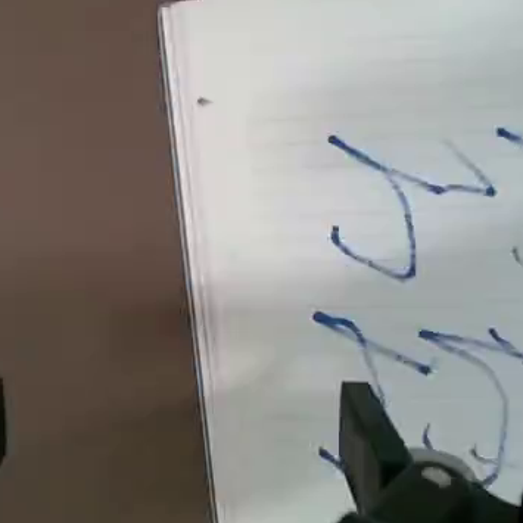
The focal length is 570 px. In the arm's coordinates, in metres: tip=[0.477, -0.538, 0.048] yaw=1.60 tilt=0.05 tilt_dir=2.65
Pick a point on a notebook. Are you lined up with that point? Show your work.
Notebook: at (425, 165)
Going straight down, the gripper lands at: (181, 334)
Offset right in the image ~ 0.081 m
Offset up in the image ~ 0.060 m
Image right, in the arm's axes = (cos(yaw), sin(yaw)) = (cos(1.60), sin(1.60)) = (-0.029, 1.000)
Image up, in the arm's axes = (-sin(yaw), cos(yaw)) = (-1.000, -0.029)
Move = offset right * image right + offset up * image up = 0.081 * (-0.029, 1.000) + 0.060 * (-1.000, -0.029) = (-0.062, 0.079) m
New position = tip + move = (0.477, -0.538) + (-0.062, 0.079) = (0.415, -0.459) m
Distance to move = sqrt((-0.062)**2 + 0.079**2) = 0.100 m
Lined up (within 0.02 m)? 0.100 >= 0.02, so no
